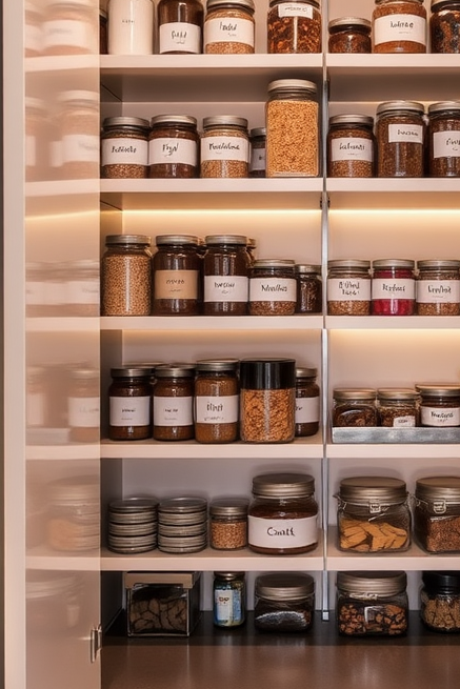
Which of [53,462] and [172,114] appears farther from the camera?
[172,114]

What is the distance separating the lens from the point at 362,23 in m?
1.91

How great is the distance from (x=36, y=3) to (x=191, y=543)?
106 cm

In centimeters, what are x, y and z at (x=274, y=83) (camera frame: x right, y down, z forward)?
(8, -47, 190)

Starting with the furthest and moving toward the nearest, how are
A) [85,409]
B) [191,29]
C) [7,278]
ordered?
1. [191,29]
2. [85,409]
3. [7,278]

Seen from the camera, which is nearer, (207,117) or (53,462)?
(53,462)

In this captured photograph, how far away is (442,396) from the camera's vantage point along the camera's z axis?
6.34 feet

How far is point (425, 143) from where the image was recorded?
6.32 ft

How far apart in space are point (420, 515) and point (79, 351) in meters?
0.78

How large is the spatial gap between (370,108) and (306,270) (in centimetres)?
40

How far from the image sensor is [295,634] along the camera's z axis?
6.69ft

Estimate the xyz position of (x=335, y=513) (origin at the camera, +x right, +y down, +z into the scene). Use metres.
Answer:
(0.22, 0.35, 2.19)

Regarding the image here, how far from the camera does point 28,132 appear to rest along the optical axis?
1287mm

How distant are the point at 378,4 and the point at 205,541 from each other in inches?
41.3

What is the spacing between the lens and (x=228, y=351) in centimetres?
221

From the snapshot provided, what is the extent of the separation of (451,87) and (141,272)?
2.28 ft

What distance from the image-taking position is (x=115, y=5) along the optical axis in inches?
75.5

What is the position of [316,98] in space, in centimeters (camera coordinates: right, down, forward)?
(16, -45, 193)

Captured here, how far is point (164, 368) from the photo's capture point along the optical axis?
6.51 feet

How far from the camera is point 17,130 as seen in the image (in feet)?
4.14

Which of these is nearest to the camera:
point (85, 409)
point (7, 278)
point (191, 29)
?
point (7, 278)

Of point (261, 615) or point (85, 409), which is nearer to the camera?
point (85, 409)

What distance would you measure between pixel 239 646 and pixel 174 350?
0.61 meters
